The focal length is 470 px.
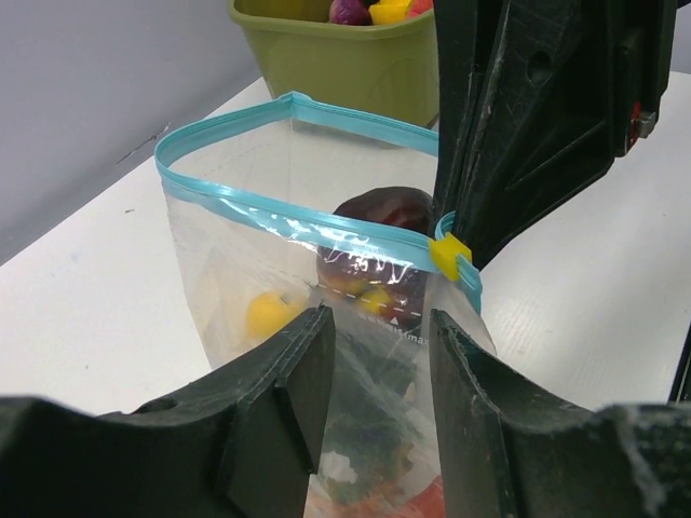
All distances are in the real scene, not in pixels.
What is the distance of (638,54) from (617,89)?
1.3 cm

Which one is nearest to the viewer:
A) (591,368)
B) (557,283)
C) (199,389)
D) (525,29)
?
(199,389)

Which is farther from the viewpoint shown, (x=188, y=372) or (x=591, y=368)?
(x=188, y=372)

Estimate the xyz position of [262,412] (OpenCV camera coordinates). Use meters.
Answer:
(-0.014, 0.026, 0.080)

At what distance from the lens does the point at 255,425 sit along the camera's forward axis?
0.246 ft

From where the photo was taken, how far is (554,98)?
0.147 metres

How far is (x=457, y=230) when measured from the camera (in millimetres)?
164

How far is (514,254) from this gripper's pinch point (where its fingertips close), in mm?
360

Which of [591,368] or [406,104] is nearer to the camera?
[591,368]

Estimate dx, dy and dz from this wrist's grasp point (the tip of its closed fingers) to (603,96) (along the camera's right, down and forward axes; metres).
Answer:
(0.077, -0.074, 0.002)

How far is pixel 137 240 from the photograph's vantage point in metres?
0.592

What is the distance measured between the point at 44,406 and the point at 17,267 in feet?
2.194

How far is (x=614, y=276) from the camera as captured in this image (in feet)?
1.405

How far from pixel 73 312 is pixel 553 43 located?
1.795 feet

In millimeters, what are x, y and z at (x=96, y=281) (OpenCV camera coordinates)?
(-280, 25, 559)

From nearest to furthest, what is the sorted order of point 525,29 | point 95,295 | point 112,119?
point 525,29
point 95,295
point 112,119

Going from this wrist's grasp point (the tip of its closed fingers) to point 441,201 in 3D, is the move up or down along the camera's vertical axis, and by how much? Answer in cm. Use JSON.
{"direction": "up", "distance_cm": 4.0}

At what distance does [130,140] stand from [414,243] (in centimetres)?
69.1

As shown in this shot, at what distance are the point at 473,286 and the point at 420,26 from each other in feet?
1.372

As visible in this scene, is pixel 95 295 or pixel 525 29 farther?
pixel 95 295

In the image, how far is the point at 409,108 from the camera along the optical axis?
0.567m

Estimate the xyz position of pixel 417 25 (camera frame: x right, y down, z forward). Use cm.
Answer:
(7.5, -24.3, 48.2)

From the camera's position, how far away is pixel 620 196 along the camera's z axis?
49.3cm

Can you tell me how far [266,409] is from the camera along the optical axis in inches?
3.23

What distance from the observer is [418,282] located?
158 mm

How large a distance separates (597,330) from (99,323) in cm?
49.4

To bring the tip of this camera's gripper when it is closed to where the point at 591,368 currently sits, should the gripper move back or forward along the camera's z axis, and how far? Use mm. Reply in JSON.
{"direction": "forward", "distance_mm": 226}
